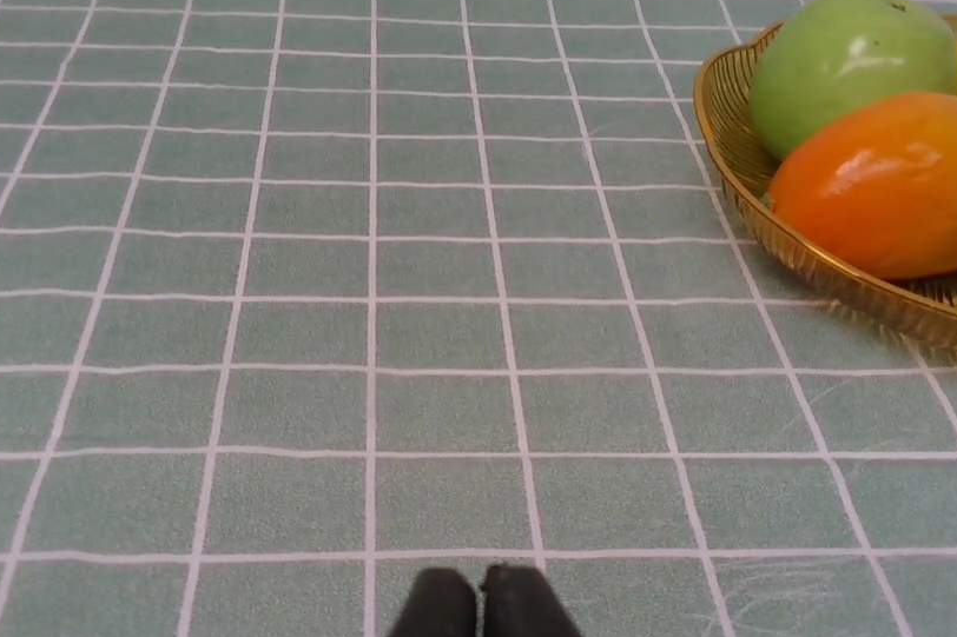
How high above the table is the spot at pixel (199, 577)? About 0.0 centimetres.
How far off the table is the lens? About 23.3 centimetres.
